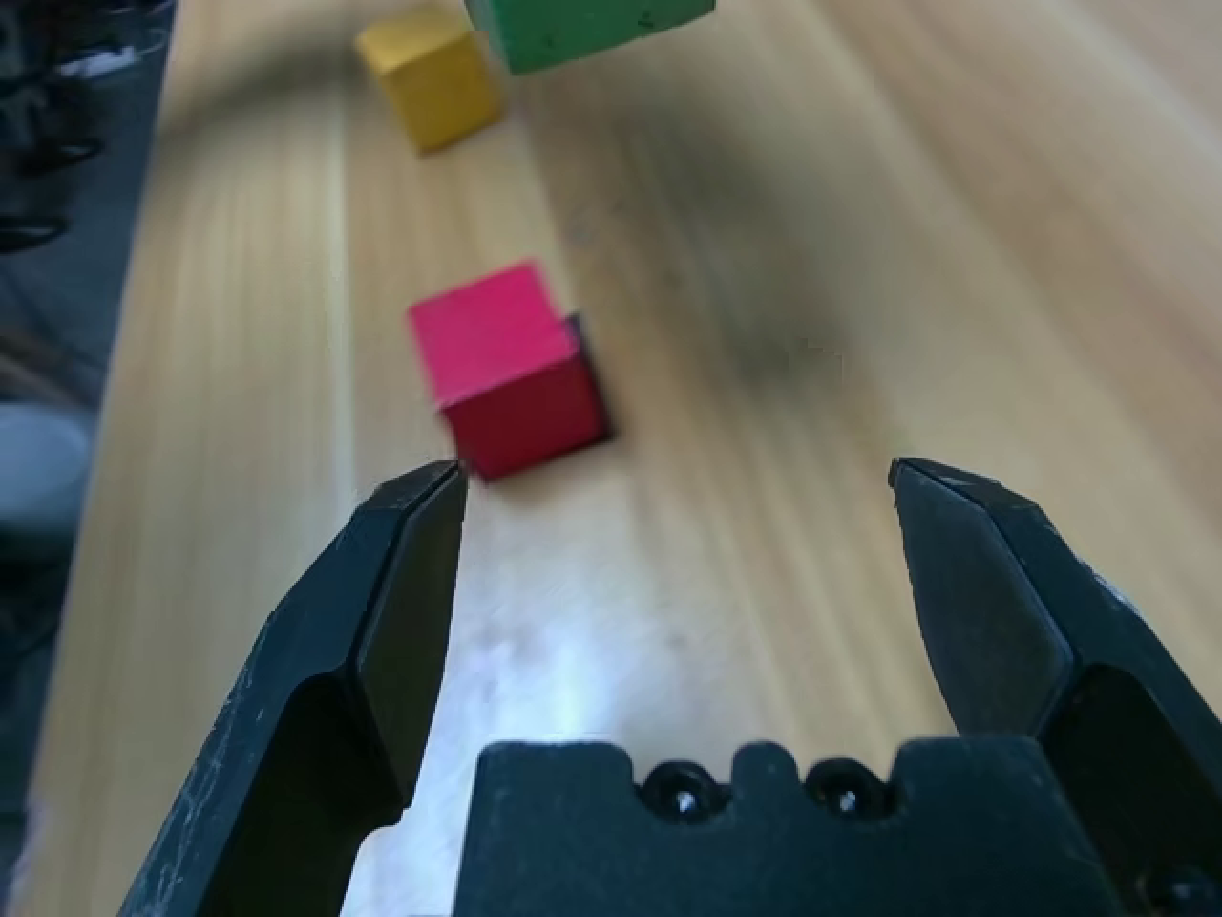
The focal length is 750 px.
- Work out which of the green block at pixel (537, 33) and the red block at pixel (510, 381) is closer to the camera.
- The green block.
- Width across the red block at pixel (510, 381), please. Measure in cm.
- 4 centimetres.
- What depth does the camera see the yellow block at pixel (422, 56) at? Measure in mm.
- 289 millimetres.
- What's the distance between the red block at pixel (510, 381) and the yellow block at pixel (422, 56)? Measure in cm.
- 17 centimetres.
